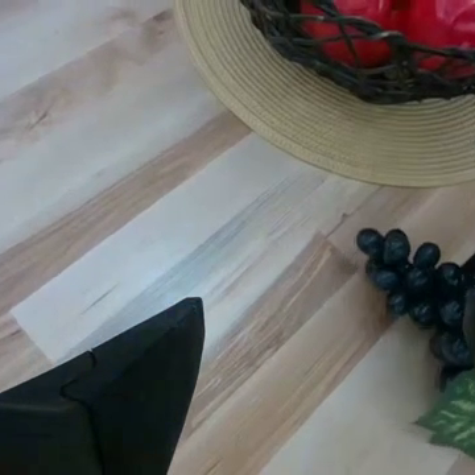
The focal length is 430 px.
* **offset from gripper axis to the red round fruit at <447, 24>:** Right 0.087 m; up 0.094 m.
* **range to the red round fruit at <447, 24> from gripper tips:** 0.243 m.
